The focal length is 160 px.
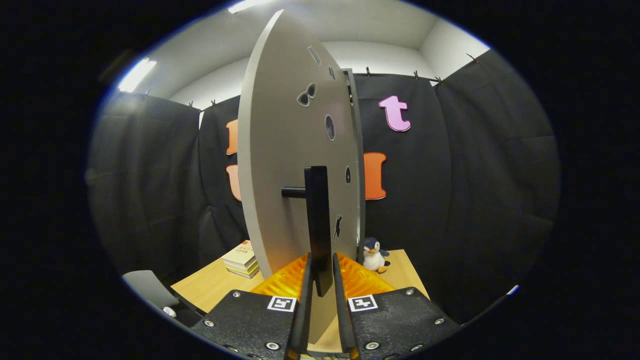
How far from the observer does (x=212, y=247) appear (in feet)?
2.986

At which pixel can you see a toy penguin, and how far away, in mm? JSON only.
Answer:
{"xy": [374, 254], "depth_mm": 619}

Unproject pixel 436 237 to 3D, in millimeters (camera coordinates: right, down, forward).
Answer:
(751, 390, 863)

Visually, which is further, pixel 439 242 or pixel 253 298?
pixel 439 242

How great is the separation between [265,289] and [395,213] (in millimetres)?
963

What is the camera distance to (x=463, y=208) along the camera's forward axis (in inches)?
30.76

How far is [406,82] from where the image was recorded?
823mm

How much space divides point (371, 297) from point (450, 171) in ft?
3.601

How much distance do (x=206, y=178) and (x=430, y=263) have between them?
1.772 meters

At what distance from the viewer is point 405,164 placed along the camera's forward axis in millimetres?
887

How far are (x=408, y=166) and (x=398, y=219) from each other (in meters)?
0.377

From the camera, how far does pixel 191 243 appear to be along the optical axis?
2.748 feet

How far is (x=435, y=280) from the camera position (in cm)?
86.3

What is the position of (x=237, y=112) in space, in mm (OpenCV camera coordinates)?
(-608, -595, 916)

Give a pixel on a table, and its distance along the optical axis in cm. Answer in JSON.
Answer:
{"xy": [220, 290], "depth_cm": 46.3}

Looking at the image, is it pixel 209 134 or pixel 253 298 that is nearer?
pixel 253 298

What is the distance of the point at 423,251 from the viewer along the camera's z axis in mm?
891

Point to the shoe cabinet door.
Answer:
[279, 165]

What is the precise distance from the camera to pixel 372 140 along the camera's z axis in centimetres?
91.6
